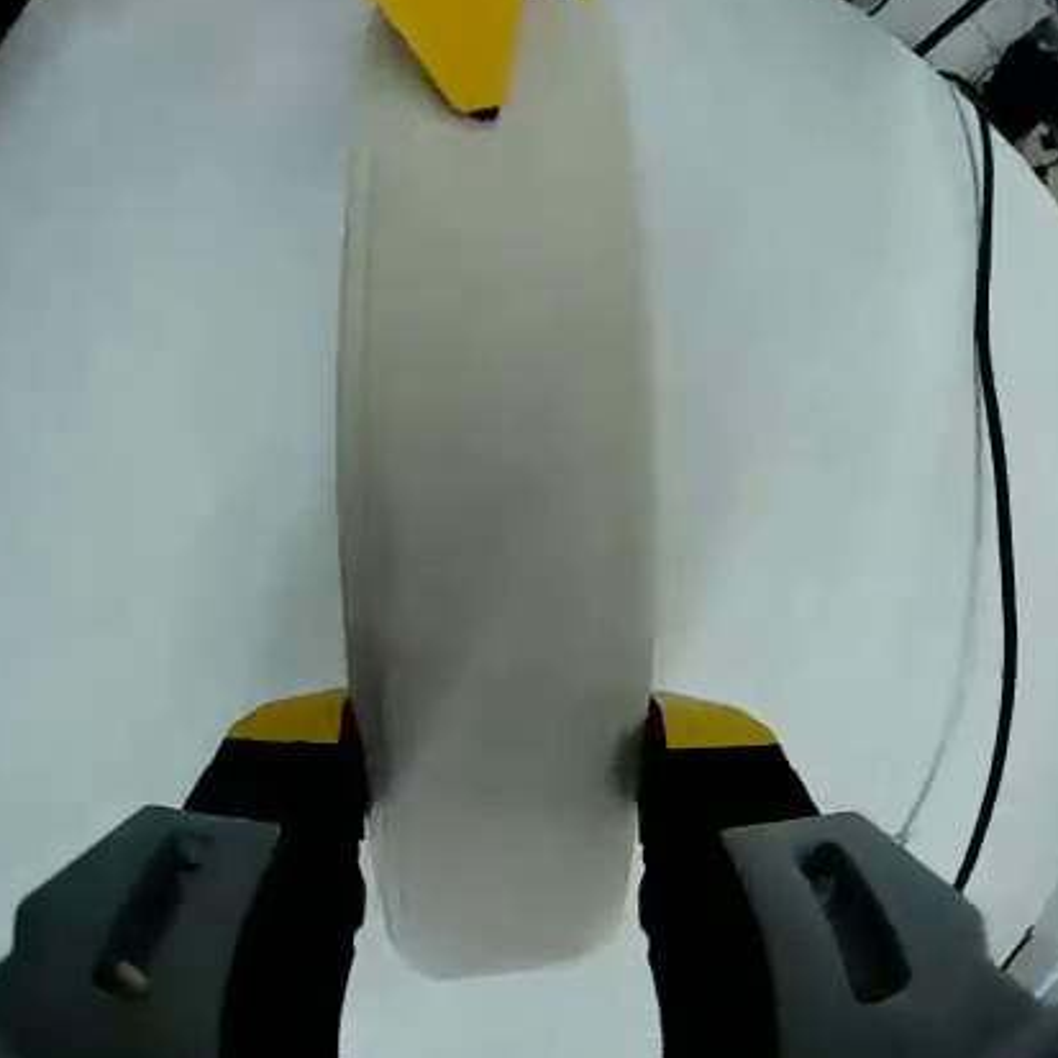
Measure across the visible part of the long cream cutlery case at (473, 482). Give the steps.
True span ≈ 5.9 cm
Endpoints: (338, 486), (653, 479)
Span in the image = √((653 − 338)² + (486 − 479)²) = 315 px
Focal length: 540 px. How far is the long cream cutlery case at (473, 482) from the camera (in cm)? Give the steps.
Depth = focal length × true span ÷ span in the image = 540 × 5.9 ÷ 315 = 10.1 cm
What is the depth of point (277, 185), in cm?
14.3
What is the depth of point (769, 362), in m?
0.155
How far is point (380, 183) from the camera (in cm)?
9.6
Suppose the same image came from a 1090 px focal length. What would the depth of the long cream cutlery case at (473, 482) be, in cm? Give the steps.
Depth = focal length × true span ÷ span in the image = 1090 × 5.9 ÷ 315 = 20.4 cm
